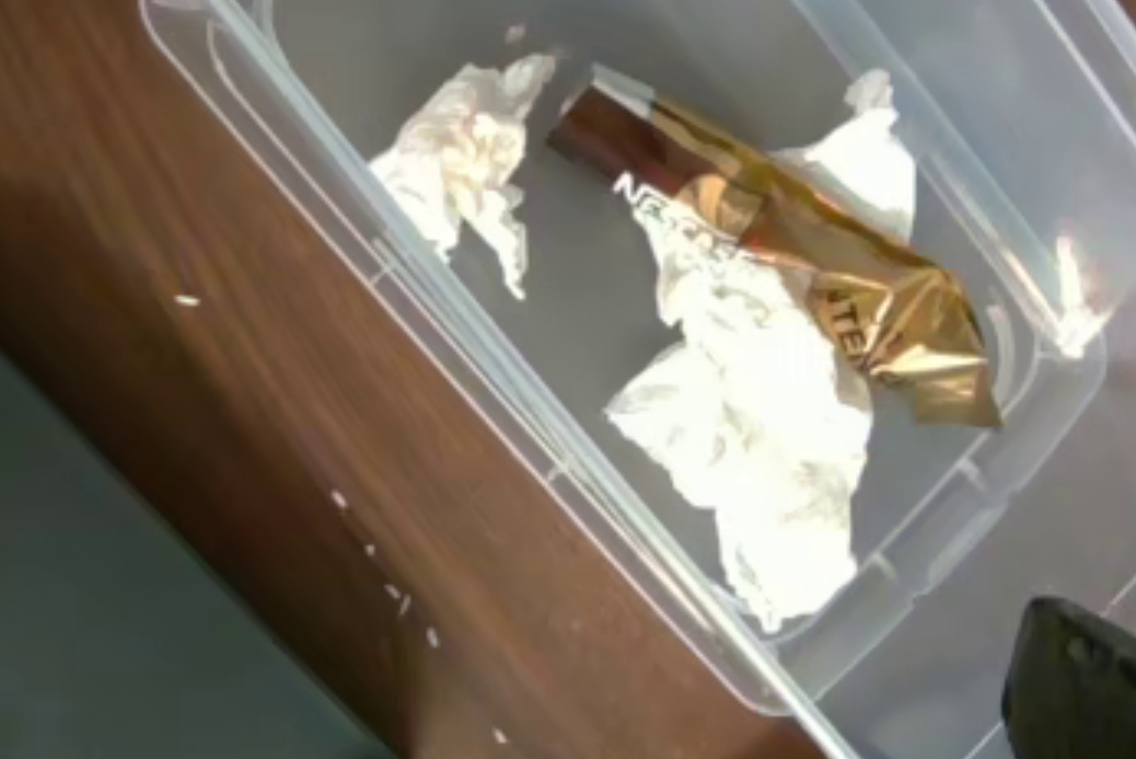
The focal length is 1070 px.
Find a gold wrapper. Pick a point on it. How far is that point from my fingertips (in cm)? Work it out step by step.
Where the fingertips would meet: pixel (489, 664), depth ≈ 9.5 cm
Gold wrapper: pixel (894, 313), depth ≈ 33.0 cm
Forward = object depth − fingertip depth = 33.0 − 9.5 = 23.5 cm
Right of the fingertips ≈ 12.3 cm
Down from the fingertips ≈ -2.5 cm
Straight-line distance = √(forward² + right² + down²) = √(23.5² + 12.3² + (-2.5)²) = 26.6 cm
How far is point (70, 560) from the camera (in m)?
0.315
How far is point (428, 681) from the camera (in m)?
0.341
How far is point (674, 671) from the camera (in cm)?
35.9
